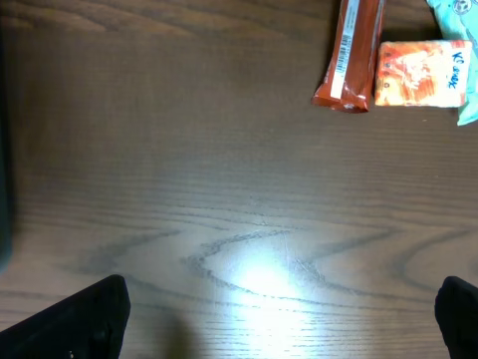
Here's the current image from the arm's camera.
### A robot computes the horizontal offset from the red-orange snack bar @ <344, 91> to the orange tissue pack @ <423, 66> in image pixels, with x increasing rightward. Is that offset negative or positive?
Positive

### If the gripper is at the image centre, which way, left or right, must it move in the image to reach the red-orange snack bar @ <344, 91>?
Right

